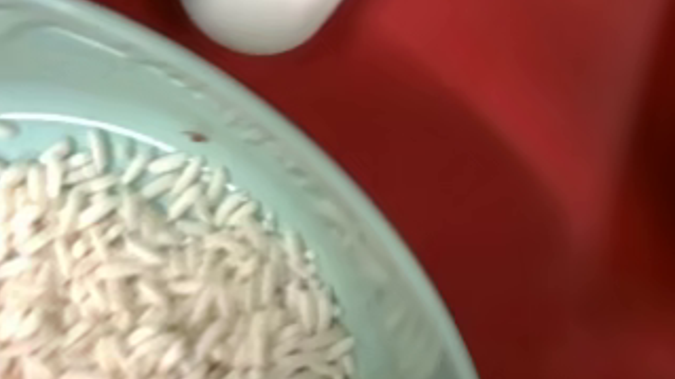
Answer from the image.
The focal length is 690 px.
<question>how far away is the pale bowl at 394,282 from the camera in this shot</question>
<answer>Its depth is about 8.9 cm.</answer>
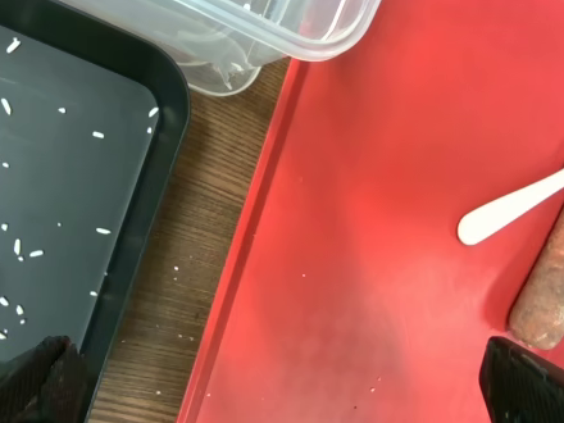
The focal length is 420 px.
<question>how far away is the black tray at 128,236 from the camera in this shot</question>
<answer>Its depth is about 20.1 cm.</answer>
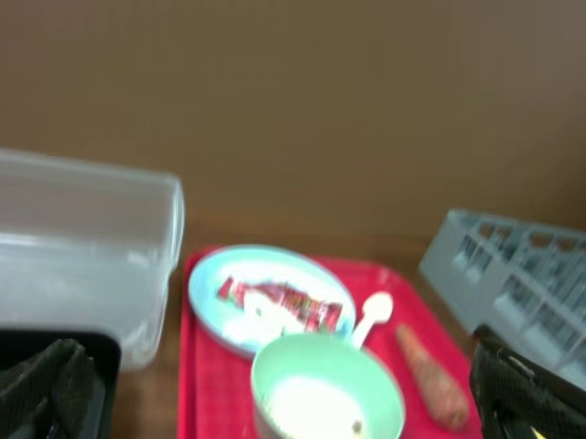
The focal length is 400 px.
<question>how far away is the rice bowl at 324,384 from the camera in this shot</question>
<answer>Its depth is about 34.7 cm.</answer>
